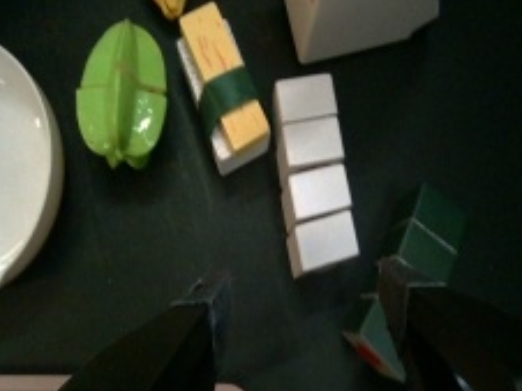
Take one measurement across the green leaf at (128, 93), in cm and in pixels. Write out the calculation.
Actual span ≈ 4.8 cm
Opposite edges: (77, 93), (165, 93)
Apparent span = 165 - 77 = 88 px
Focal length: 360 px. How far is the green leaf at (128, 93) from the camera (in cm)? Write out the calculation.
Depth = focal length * actual span / apparent span = 360 * 4.8 / 88 = 19.6 cm
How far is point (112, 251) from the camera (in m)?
0.224
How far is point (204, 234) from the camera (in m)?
0.234
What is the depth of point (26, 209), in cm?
21.7
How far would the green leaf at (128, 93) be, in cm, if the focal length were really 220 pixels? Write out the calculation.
Depth = focal length * actual span / apparent span = 220 * 4.8 / 88 = 12.0 cm
